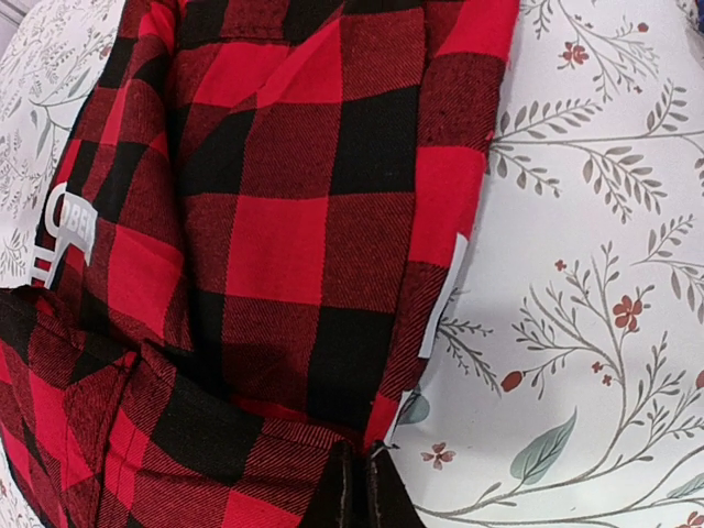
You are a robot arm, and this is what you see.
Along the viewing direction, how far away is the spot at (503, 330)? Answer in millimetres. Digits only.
124
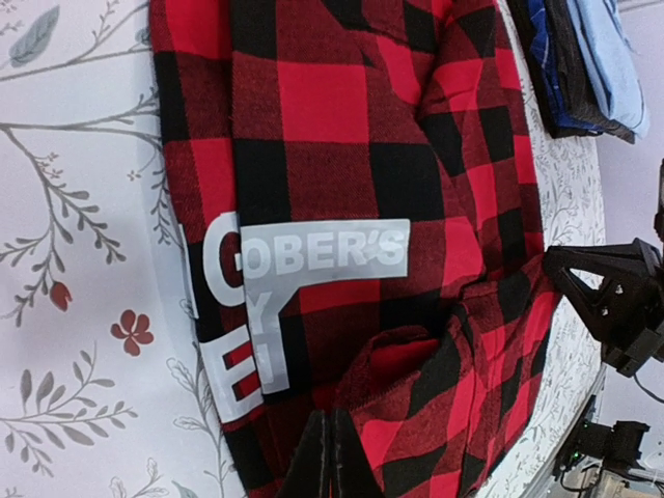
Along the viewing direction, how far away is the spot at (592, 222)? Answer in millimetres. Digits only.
460
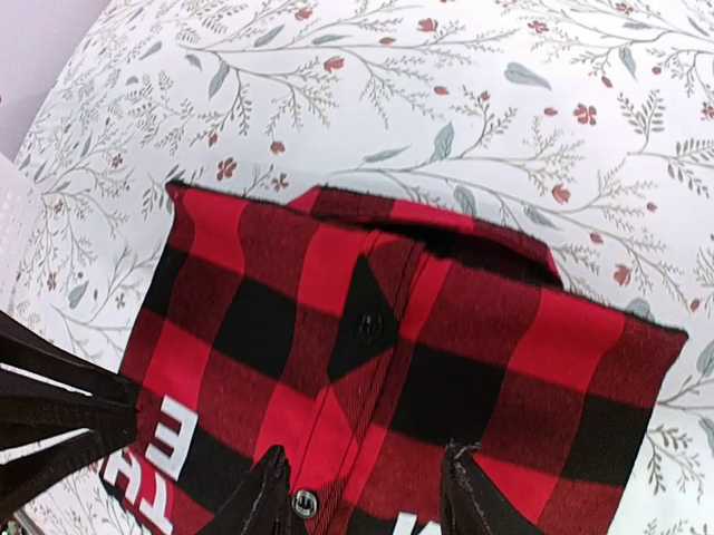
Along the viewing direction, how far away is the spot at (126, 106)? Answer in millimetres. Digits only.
294
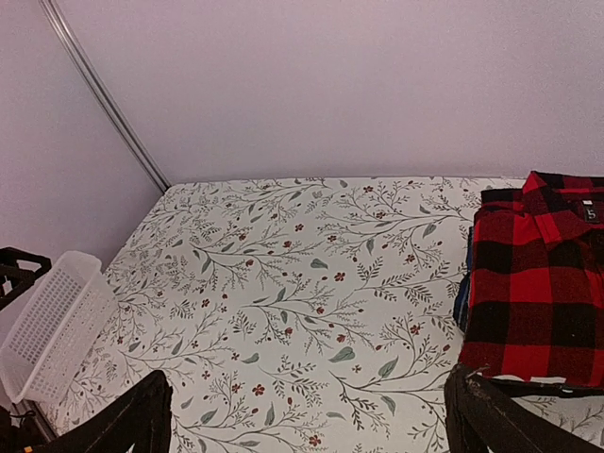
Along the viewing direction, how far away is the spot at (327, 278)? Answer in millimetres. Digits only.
478
